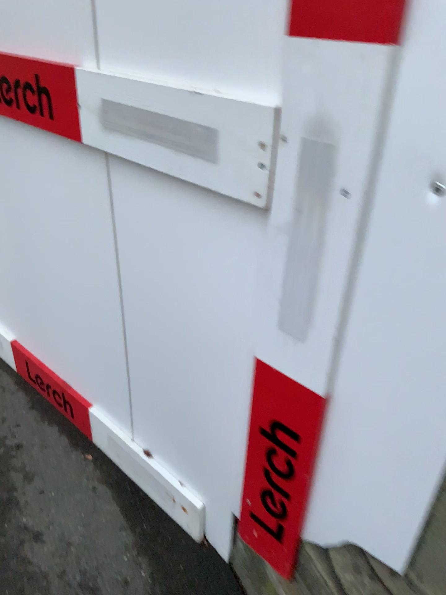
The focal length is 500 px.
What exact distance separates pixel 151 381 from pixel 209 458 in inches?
9.2

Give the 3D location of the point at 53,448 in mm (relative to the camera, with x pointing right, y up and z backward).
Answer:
(-544, -508, -1599)

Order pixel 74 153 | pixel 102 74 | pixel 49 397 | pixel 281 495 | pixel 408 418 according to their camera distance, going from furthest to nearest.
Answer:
pixel 49 397, pixel 74 153, pixel 281 495, pixel 102 74, pixel 408 418

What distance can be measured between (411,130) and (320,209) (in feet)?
0.49

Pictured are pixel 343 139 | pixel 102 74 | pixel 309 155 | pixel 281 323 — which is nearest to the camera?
pixel 343 139

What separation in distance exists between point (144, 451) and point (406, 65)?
1208mm

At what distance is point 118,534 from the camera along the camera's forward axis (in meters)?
1.34

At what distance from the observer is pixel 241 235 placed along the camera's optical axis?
2.69 ft

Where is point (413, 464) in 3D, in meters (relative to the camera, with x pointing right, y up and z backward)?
(0.28, -0.25, -0.72)

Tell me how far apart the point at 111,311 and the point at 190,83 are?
647mm

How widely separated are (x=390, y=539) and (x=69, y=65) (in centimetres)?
105

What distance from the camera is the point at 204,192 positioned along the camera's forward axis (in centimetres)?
85

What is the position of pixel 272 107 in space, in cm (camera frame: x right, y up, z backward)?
(7, 25, -67)

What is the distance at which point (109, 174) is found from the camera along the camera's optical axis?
1.04 meters

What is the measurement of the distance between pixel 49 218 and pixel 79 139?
1.20 ft

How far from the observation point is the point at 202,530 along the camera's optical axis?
4.36 feet

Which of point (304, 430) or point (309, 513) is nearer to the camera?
point (304, 430)

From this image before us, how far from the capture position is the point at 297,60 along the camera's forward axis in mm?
620

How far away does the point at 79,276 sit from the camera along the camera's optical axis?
1319mm

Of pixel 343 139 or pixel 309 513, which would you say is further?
pixel 309 513

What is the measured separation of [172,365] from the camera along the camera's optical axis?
113cm

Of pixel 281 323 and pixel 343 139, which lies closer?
pixel 343 139

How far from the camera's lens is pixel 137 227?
1038mm
